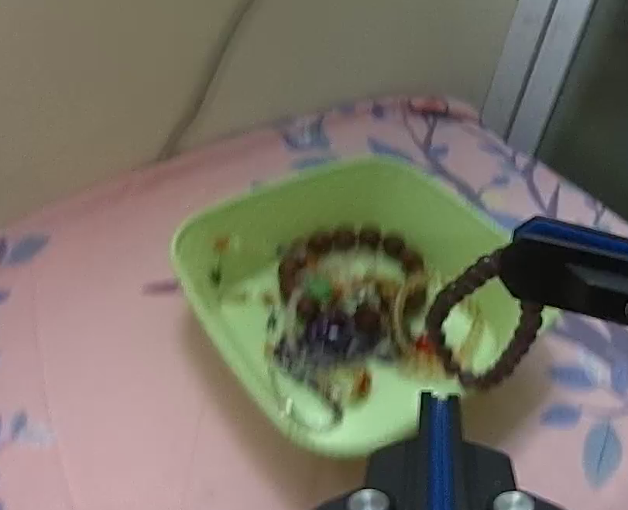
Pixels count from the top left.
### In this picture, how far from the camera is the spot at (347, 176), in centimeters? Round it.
The camera is 32 cm from the spot at (347, 176).

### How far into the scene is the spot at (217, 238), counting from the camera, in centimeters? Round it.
I'd say 29 cm.

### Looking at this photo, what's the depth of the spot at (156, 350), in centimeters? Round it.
Looks like 27 cm.

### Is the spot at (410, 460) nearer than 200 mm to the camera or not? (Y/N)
Y

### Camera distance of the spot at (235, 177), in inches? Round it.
Around 16 in.

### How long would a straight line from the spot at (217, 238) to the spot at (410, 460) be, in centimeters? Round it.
Just about 22 cm.

